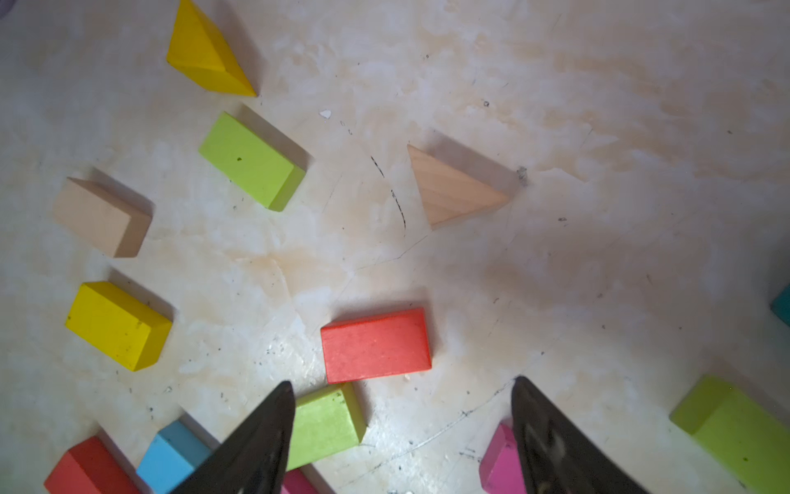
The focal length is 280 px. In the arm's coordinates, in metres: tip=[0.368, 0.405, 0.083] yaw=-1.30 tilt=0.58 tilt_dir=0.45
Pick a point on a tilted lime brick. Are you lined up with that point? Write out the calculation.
Tilted lime brick: pixel (325, 422)
Going straight down, the gripper lands at: (410, 355)
Offset right in the picture ≈ -0.048 m
Offset up in the picture ≈ -0.038 m
Picture right, in the arm's axes = (cos(yaw), sin(yaw)) = (cos(-1.30), sin(-1.30)) = (0.267, -0.964)
Picture up, in the arm's axes = (-sin(yaw), cos(yaw)) = (0.964, 0.267)
Move = offset right × picture right + offset up × picture up = -0.048 × (0.267, -0.964) + (-0.038) × (0.964, 0.267) = (-0.049, 0.036) m
Target = tip + move = (0.368, 0.405) + (-0.049, 0.036) = (0.319, 0.441) m
Distance to move = √((-0.049)² + 0.036²) = 0.061 m
Lined up (within 0.02 m)? 0.061 ≥ 0.02, so no
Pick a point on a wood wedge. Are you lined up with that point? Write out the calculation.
Wood wedge: pixel (457, 188)
Going straight down, the gripper lands at: (410, 355)
Offset right in the picture ≈ 0.025 m
Offset up in the picture ≈ 0.079 m
Picture right, in the arm's axes = (cos(yaw), sin(yaw)) = (cos(-1.30), sin(-1.30)) = (0.267, -0.964)
Picture up, in the arm's axes = (-sin(yaw), cos(yaw)) = (0.964, 0.267)
Move = offset right × picture right + offset up × picture up = 0.025 × (0.267, -0.964) + 0.079 × (0.964, 0.267) = (0.083, -0.003) m
Target = tip + move = (0.368, 0.405) + (0.083, -0.003) = (0.451, 0.402) m
Distance to move = √(0.083² + (-0.003)²) = 0.083 m
Lined up (within 0.02 m)? 0.083 ≥ 0.02, so no
